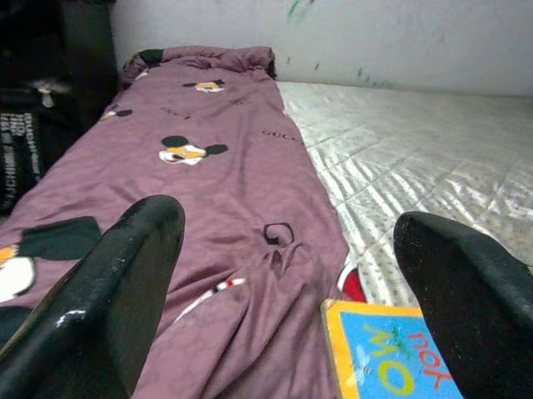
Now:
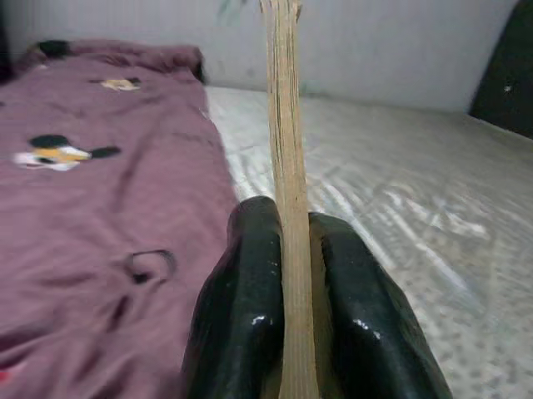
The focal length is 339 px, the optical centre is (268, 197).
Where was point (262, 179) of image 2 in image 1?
[338, 169]
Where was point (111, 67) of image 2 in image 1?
[197, 71]
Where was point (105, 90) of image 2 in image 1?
[199, 93]
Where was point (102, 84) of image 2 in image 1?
[195, 87]
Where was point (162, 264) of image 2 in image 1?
[287, 232]
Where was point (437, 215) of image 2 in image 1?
[495, 201]
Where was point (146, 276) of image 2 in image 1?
[278, 239]
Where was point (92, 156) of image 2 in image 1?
[207, 153]
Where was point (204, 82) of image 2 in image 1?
[275, 79]
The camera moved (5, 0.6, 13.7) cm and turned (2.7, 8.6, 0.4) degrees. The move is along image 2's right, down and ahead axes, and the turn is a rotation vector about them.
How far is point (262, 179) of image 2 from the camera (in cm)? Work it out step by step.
Same point in image 1: (338, 169)
Lens distortion: small
Corrected for the turn = (338, 169) rotated by (-2.7, -8.6, -0.4) degrees = (286, 185)
Parallax in x = 286 - 262 = 24 px
Pixels from centre = 286 - 268 = 18 px
Depth = (focal length · move right - pixels from centre · move ahead) / parallax = (339 · 5 - 18 · 13.7) / 24 = (1695 - 246.6) / 24 = 1448.4 / 24 = 60.4 cm
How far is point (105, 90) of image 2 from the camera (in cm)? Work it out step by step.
Same point in image 1: (199, 93)
Lens distortion: small
Corrected for the turn = (199, 93) rotated by (-2.7, -8.6, -0.4) degrees = (145, 107)
Parallax in x = 145 - 105 = 40 px
Pixels from centre = 145 - 268 = -123 px
Depth = (focal length · move right - pixels from centre · move ahead) / parallax = (339 · 5 - (-123) · 13.7) / 40 = (1695 - (-1685.1)) / 40 = 3380.1 / 40 = 84.5 cm
